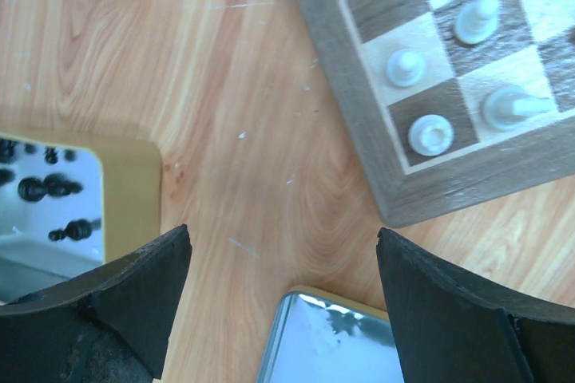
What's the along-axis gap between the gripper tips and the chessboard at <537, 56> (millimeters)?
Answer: Close to 49 mm.
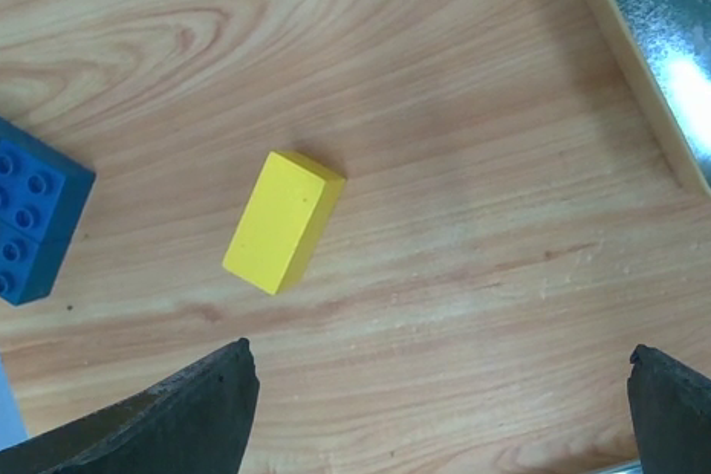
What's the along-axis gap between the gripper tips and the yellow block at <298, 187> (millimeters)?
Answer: Close to 101 mm.
